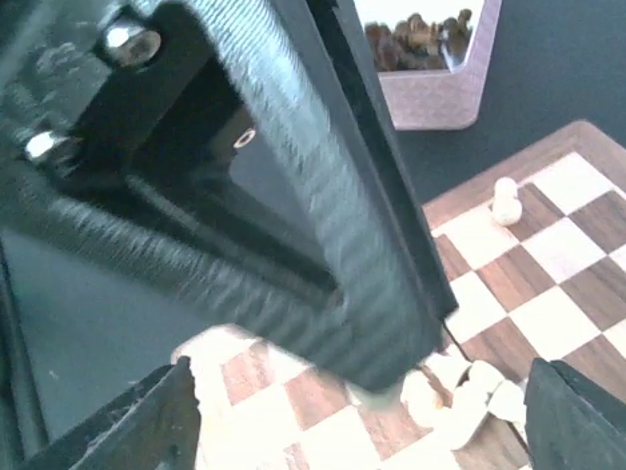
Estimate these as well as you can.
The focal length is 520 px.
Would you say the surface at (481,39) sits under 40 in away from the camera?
Yes

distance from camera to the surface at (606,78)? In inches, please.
13.7 in

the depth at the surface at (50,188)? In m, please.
0.082 m

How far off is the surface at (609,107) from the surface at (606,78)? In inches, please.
1.2 in

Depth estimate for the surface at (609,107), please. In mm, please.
333 mm

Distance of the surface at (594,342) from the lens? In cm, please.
23.3 cm

